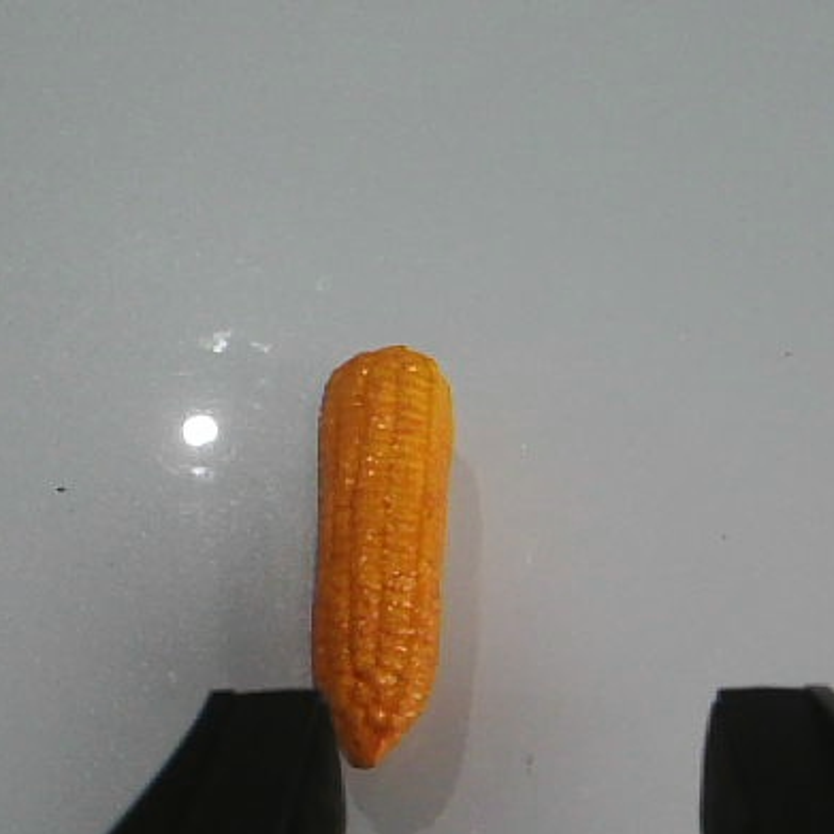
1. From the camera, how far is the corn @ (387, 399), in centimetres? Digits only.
34
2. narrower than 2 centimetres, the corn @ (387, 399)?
No.
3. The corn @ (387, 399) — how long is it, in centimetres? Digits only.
13
